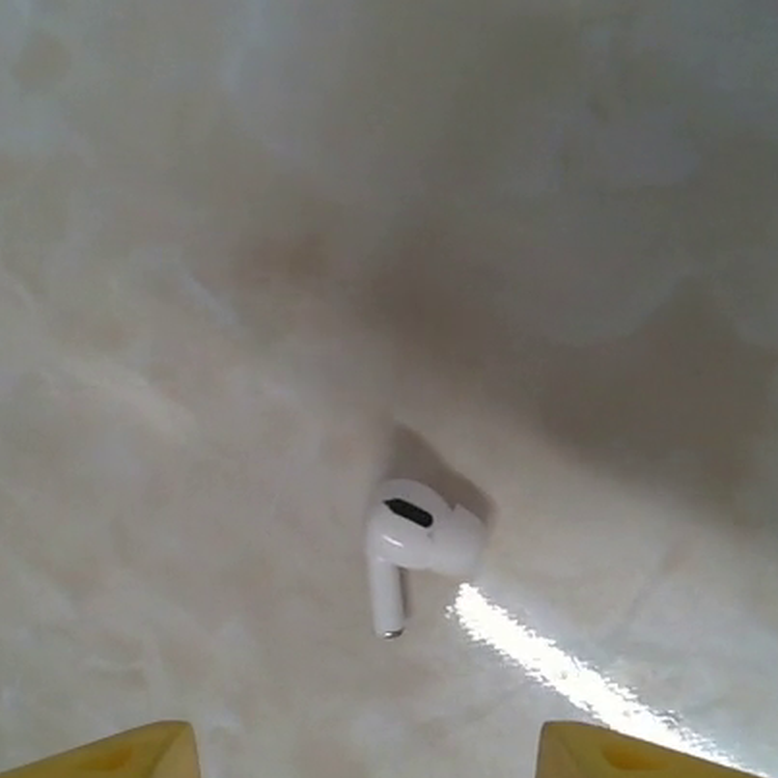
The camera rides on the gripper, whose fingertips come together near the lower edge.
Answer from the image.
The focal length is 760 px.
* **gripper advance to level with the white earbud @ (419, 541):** 1.9 inches.
